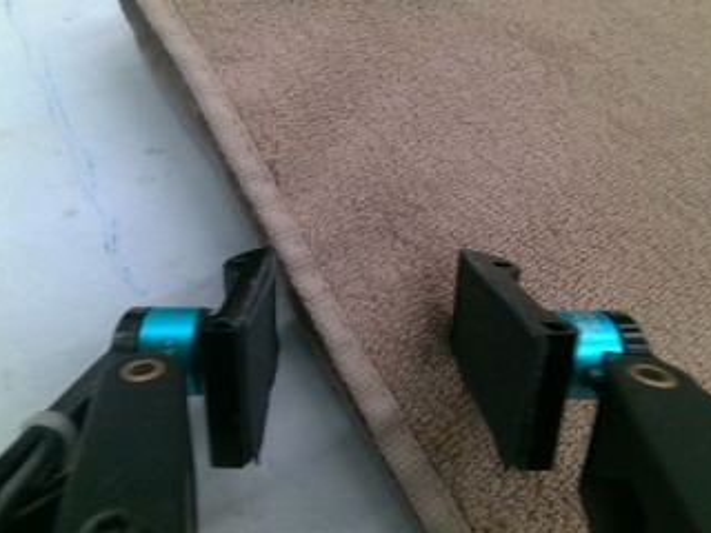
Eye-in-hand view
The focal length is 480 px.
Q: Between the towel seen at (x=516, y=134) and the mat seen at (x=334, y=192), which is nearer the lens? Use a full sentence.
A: The mat seen at (x=334, y=192) and the towel seen at (x=516, y=134) differ in depth, and the closer of them is the mat.
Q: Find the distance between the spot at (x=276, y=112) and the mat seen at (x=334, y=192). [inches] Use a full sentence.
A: The mat seen at (x=334, y=192) lies at a distance from the spot at (x=276, y=112) of about 1.0 in.
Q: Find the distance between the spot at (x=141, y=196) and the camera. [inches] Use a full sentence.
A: In this image, the depth of the spot at (x=141, y=196) is roughly 4.5 in.
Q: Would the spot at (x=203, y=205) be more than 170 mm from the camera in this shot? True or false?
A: False
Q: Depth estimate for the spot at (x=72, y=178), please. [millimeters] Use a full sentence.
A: The distance from the camera to the spot at (x=72, y=178) is 114 mm.
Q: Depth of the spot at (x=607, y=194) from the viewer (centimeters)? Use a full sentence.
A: In camera coordinates, the spot at (x=607, y=194) has a depth of 12.7 cm.
